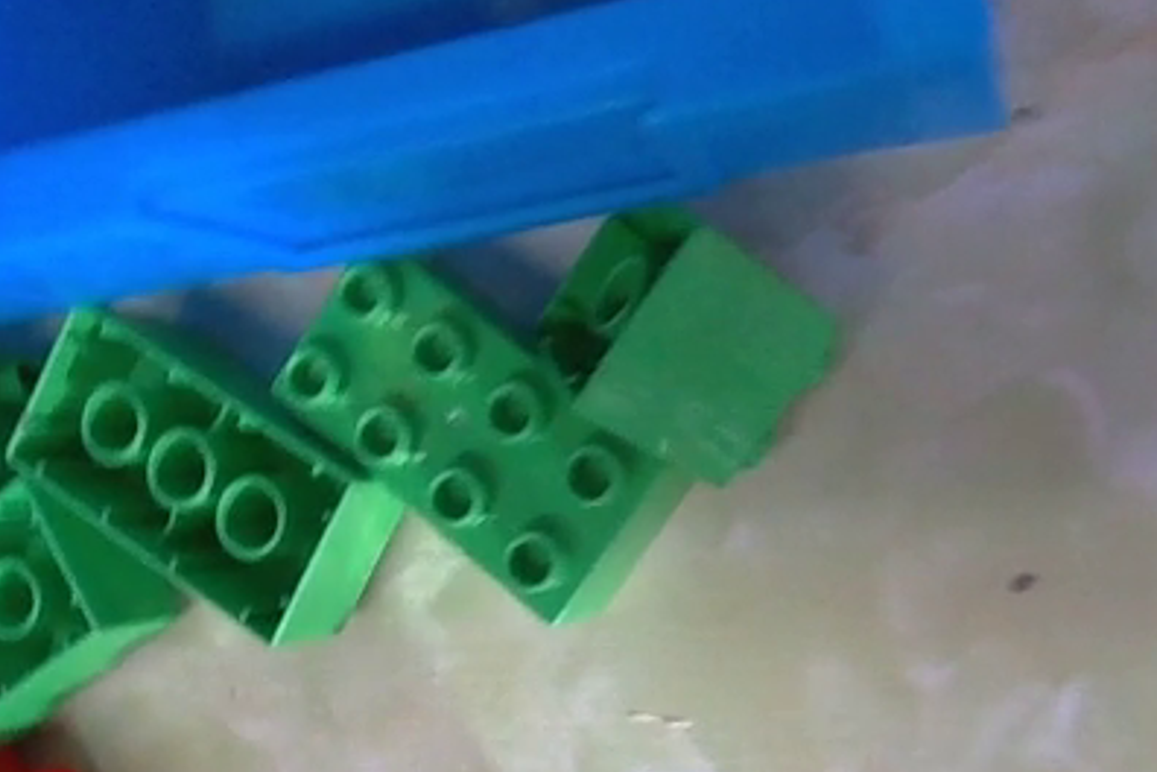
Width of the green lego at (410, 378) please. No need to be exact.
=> The green lego at (410, 378): about 3 cm.
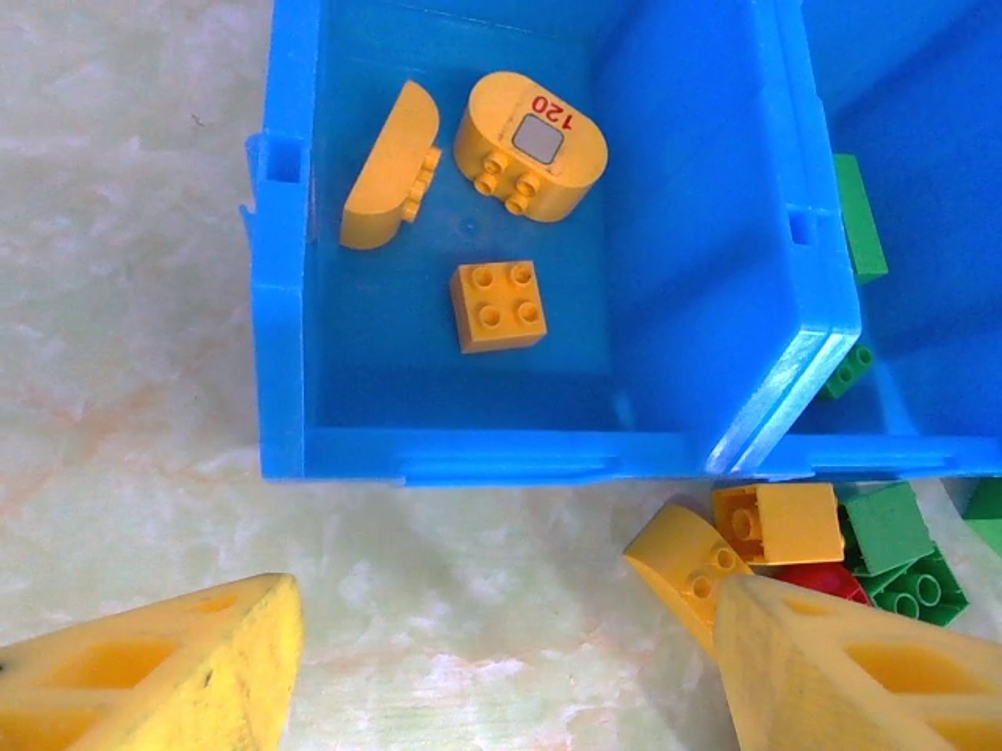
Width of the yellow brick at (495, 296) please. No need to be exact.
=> The yellow brick at (495, 296): about 4 cm.
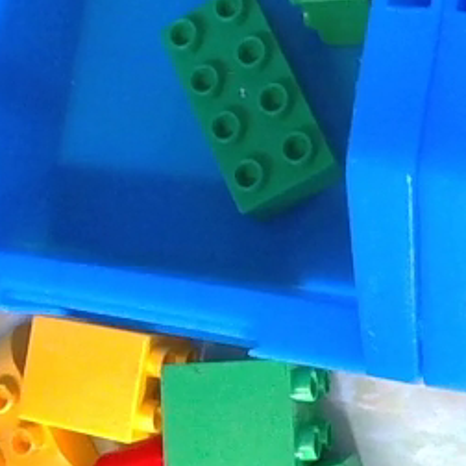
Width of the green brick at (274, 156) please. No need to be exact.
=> The green brick at (274, 156): about 3 cm.
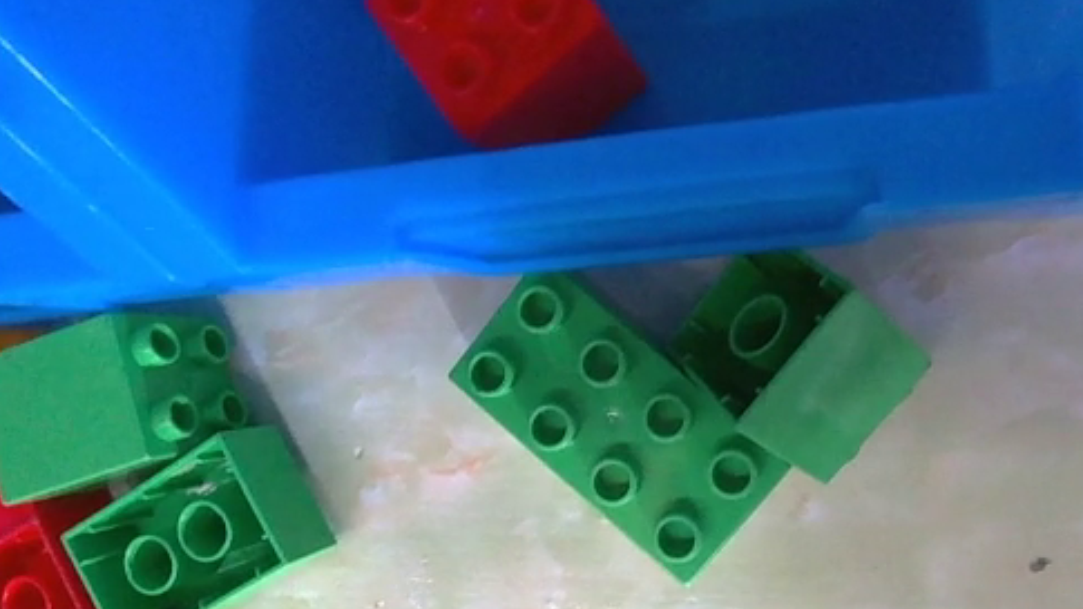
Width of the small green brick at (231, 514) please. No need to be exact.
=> The small green brick at (231, 514): about 3 cm.
